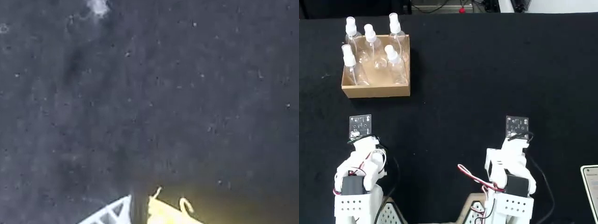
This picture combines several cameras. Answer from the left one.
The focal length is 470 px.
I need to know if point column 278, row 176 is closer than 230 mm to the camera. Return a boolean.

True

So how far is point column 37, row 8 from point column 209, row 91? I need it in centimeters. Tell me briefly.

The estimated distance from point column 209, row 91 to point column 37, row 8 is 5.8 cm.

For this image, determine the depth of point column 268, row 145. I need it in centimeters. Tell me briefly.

From where the picture was taken, point column 268, row 145 is about 14.2 cm away.

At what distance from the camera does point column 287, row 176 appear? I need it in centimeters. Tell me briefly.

The distance between the lens and point column 287, row 176 is 14.1 cm.

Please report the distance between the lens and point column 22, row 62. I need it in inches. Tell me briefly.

From where the picture was taken, point column 22, row 62 is about 5.8 in away.

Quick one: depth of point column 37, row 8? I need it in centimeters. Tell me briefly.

From the viewpoint of this photo, point column 37, row 8 is 14.9 cm away.

